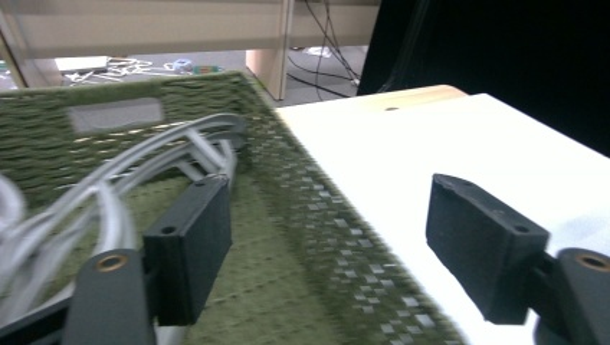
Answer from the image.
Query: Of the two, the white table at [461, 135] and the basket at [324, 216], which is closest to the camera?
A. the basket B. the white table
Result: A
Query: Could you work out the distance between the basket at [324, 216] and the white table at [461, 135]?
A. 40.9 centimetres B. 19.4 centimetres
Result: A
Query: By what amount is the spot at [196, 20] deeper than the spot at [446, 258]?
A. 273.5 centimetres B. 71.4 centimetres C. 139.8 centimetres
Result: C
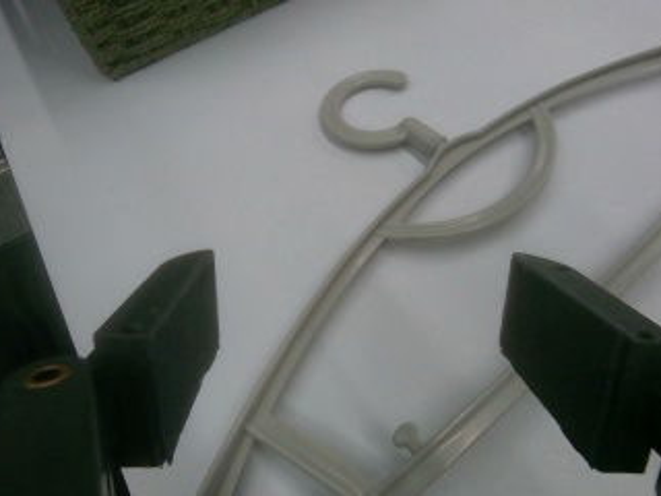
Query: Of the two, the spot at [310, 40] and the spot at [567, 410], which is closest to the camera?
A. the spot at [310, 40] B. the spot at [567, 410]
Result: B
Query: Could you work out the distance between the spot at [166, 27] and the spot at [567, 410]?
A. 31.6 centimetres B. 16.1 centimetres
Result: A
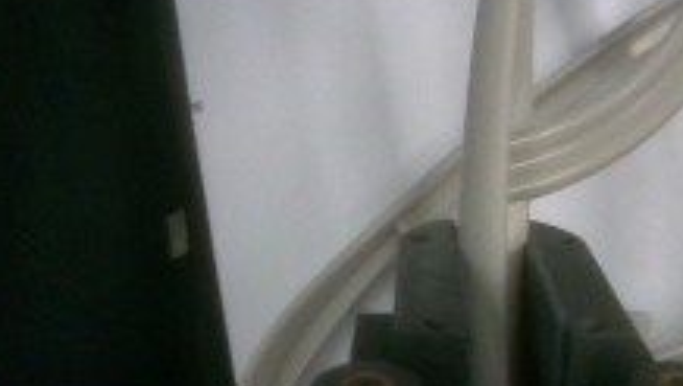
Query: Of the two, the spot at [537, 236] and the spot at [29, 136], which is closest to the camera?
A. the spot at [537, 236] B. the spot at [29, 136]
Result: A
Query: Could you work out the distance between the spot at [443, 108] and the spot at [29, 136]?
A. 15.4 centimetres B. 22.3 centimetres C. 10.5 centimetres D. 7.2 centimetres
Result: A
